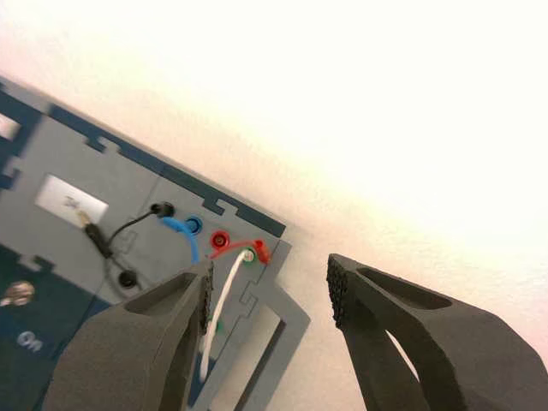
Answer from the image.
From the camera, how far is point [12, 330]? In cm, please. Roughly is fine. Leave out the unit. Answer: 25
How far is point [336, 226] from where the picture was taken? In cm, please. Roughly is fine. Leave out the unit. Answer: 36
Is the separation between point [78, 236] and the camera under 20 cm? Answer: nope
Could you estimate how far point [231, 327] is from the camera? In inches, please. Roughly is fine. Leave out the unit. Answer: 10
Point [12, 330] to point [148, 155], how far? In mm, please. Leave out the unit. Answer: 161
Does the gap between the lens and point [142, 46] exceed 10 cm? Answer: yep
